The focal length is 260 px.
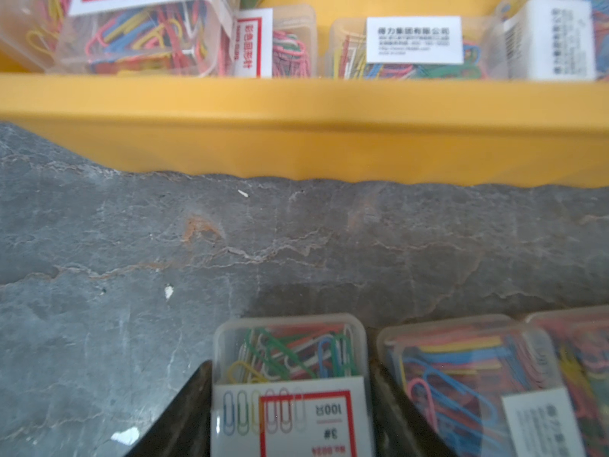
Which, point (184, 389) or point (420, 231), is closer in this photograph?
point (184, 389)

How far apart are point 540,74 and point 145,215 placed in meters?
0.170

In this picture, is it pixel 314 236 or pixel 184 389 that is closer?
pixel 184 389

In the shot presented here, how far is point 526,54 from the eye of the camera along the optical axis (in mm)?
102

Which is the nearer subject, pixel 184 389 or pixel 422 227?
pixel 184 389

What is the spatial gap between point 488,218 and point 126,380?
16.9cm

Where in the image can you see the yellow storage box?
[289,126]

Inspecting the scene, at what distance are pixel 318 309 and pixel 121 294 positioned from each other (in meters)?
0.088

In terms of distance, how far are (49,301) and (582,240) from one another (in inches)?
9.28

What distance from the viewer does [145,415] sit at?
102 millimetres

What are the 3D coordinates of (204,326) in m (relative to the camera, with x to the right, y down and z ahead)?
(-0.044, 0.039, 0.108)

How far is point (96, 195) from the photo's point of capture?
0.395ft

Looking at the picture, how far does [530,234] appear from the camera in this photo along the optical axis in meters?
0.116

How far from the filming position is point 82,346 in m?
0.107

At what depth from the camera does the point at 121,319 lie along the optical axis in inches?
4.29

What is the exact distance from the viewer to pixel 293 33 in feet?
0.349

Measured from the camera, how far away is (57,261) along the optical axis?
114 millimetres

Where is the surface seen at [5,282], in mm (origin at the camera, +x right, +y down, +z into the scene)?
(-140, 24, 112)
